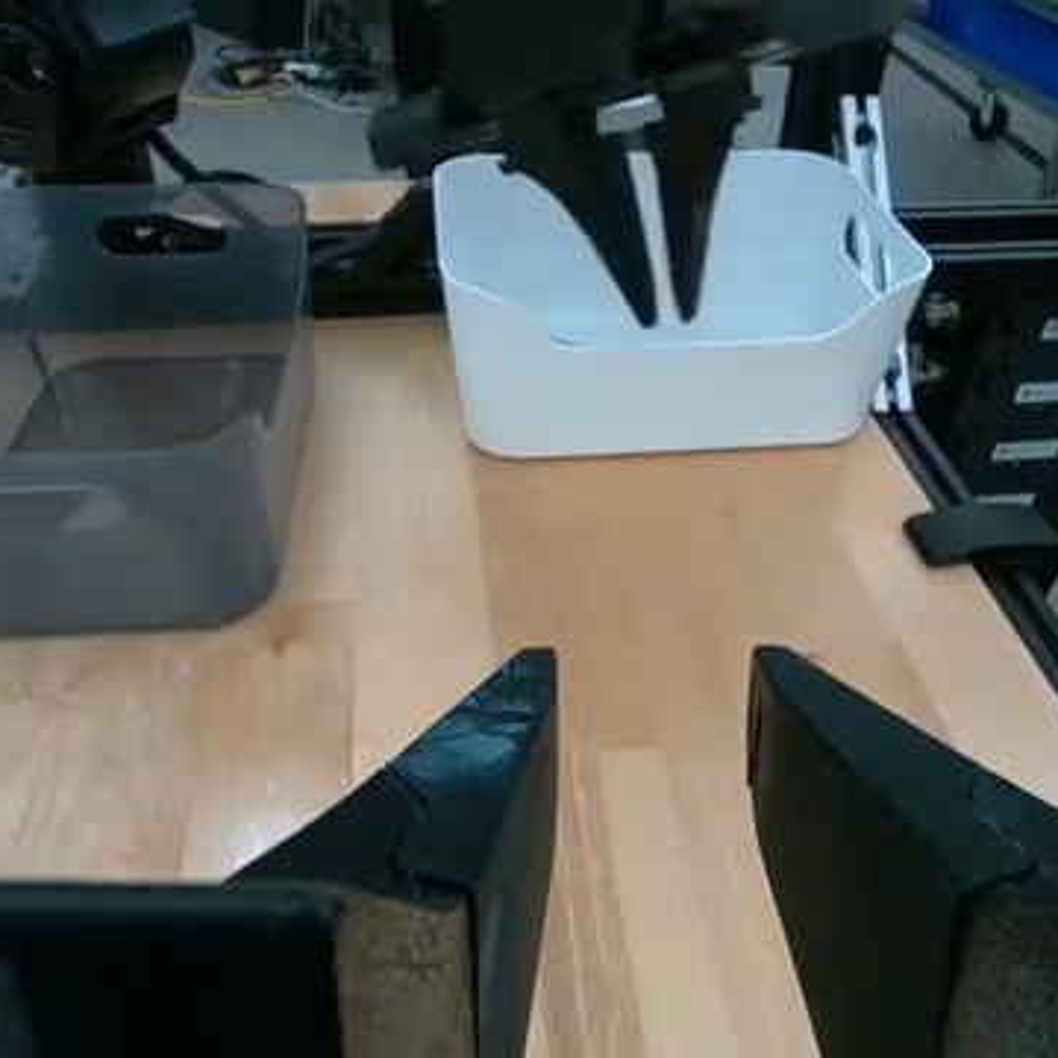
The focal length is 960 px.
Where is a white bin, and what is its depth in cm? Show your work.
Pixel: (756, 377)
Edges: (446, 308), (914, 298)
Size in pixels = √((914 - 446)² + (308 - 298)²) = 468 px
Physical size ≈ 18.5 cm
Distance from the camera = focal length · physical size / size in pixels = 960 · 18.5 / 468 = 37.9 cm
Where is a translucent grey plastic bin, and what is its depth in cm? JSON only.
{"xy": [42, 430], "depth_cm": 41.0}
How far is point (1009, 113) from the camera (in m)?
3.094
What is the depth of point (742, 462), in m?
0.410
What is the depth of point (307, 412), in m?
0.409
